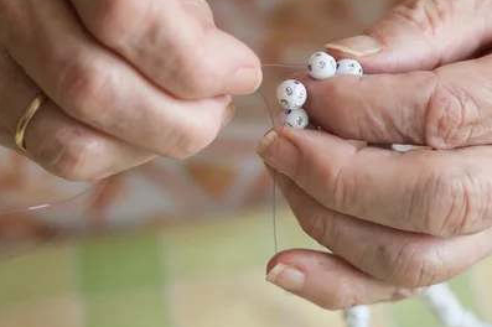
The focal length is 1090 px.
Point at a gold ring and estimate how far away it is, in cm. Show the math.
Position in the image: (27, 120)
Edges: (17, 148), (40, 94)
Size in the image = sqrt((40 - 17)^2 + (148 - 94)^2) = 59 px
True size ≈ 1.5 cm
Depth = focal length * true size / size in the image = 1090 * 1.5 / 59 = 27.7 cm
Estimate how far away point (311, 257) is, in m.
0.30
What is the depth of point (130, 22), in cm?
25.9
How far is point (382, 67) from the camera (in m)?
0.30
